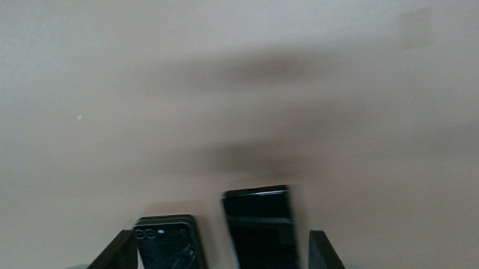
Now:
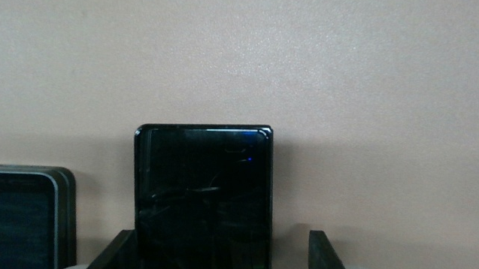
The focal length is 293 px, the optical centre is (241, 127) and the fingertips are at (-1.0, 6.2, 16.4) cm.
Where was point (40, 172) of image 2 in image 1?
[181, 221]
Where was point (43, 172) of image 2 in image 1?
[182, 221]
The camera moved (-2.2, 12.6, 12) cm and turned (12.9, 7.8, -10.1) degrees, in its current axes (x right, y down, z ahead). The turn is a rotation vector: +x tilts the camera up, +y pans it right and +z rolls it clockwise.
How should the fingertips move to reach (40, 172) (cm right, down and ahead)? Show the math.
In image 1: (181, 221)
Lens distortion: small
Corrected for the turn = (181, 221) rotated by (-12.9, -7.8, 10.1) degrees = (105, 289)
Disparity in y = 289 - 172 = 117 px
Pixels from centre = 289 - 127 = 162 px
Depth = (focal length · move down - pixels from centre · move ahead) / disparity = (293 · 12.6 - 162 · 12) / 117 = (3691.8 - 1944) / 117 = 1747.8 / 117 = 14.9 cm
Right of the camera = (x - centre x) · depth / focal length = (40 - 241) · 14.9 / 293 = -10.2 cm
Down from the camera = (y - centre y) · depth / focal length = (172 - 127) · 14.9 / 293 = 2.3 cm
Offset = (right, down, depth) - fingertips = (-10.2, 2.3, 14.9) - (-1.0, 6.2, 16.4) = (-9.2, -3.9, -1.5) cm
Would the fingertips close on that exact spot? no
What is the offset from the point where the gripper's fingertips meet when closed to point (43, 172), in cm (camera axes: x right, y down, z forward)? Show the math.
In image 1: (182, 221)
Lens distortion: small
Corrected for the turn = (182, 221) rotated by (-12.9, -7.8, 10.1) degrees = (106, 289)
Disparity in y = 289 - 172 = 117 px
Pixels from centre = 289 - 127 = 162 px
Depth = (focal length · move down - pixels from centre · move ahead) / disparity = (293 · 12.6 - 162 · 12) / 117 = (3691.8 - 1944) / 117 = 1747.8 / 117 = 14.9 cm
Right of the camera ≈ -10.2 cm
Down from the camera ≈ 2.3 cm
Offset = (right, down, depth) - fingertips = (-10.2, 2.3, 14.9) - (-1.0, 6.2, 16.4) = (-9.2, -3.9, -1.5) cm
Would the fingertips close on that exact spot? no
